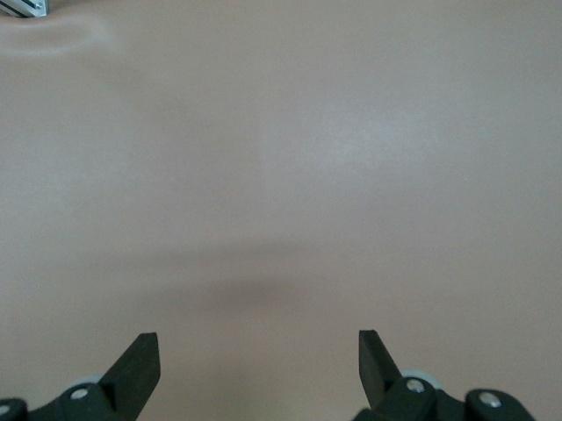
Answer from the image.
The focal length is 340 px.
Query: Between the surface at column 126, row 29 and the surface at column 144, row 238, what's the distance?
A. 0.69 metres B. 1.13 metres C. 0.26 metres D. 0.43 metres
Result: D.
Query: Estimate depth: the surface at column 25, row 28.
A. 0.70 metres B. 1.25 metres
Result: A.
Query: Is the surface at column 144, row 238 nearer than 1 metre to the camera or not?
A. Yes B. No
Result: A.
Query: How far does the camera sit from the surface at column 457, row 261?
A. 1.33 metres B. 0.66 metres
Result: B.
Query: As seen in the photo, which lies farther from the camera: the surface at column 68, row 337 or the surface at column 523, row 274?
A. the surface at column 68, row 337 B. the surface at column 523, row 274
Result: A.
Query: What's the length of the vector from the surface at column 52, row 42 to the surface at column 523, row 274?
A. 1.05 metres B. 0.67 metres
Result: A.
